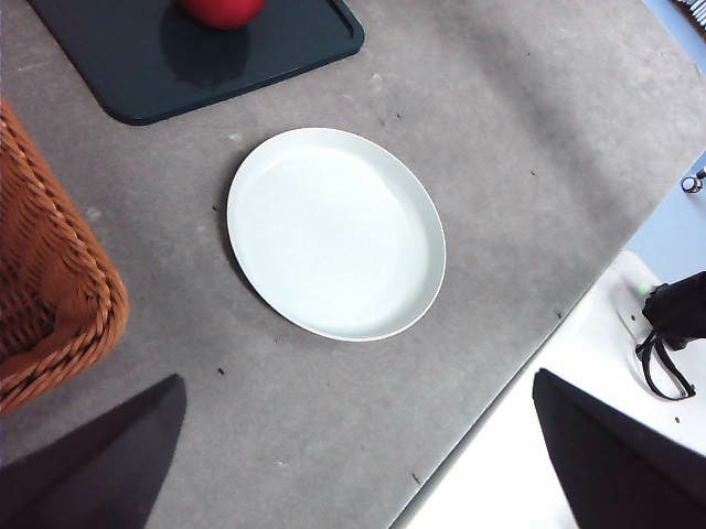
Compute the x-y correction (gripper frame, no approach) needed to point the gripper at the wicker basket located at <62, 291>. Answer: Left by 171mm, down by 43mm
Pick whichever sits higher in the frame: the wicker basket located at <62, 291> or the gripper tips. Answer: The wicker basket located at <62, 291>
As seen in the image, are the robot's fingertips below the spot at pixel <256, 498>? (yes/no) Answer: No
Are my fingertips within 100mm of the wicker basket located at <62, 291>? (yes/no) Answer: No
